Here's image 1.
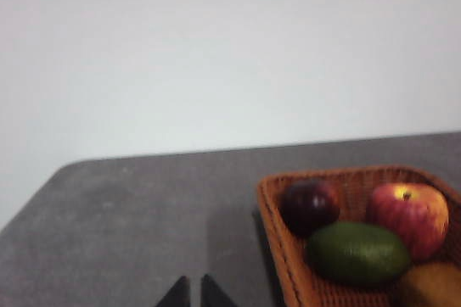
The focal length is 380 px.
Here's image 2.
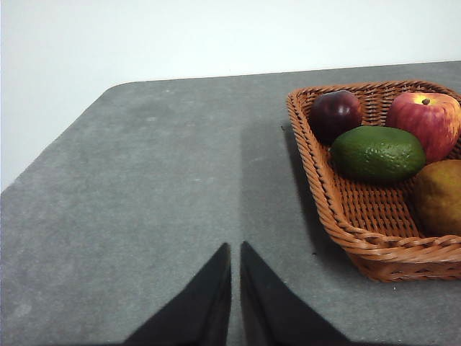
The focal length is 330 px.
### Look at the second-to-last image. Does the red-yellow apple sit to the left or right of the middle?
Right

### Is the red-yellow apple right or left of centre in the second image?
Right

